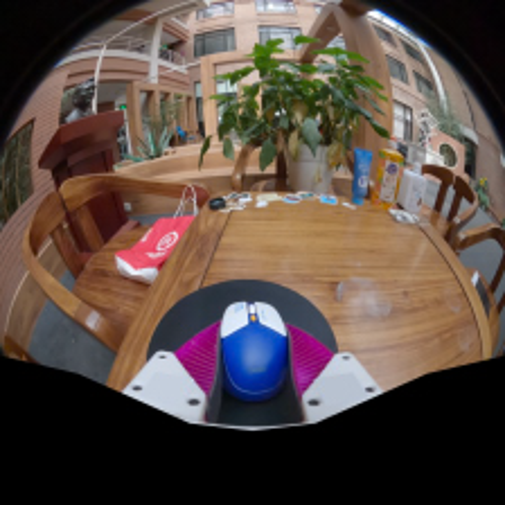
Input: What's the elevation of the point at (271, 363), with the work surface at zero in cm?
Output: Its height is 8.4 cm.
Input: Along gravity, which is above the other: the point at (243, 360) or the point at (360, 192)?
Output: The point at (243, 360) is higher.
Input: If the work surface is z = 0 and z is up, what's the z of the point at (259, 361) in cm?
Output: Its height is 8.7 cm.
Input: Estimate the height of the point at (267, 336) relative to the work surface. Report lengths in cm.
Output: Its height is 8.8 cm.
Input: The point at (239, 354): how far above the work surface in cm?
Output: It's 8.8 cm up.
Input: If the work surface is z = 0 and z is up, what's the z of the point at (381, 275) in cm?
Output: Its height is 0.0 cm.
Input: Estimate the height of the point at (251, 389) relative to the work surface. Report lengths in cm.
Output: It's 7.6 cm up.
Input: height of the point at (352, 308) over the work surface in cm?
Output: It's 0.0 cm up.
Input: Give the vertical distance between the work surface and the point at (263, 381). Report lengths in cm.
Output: It's 7.9 cm up.
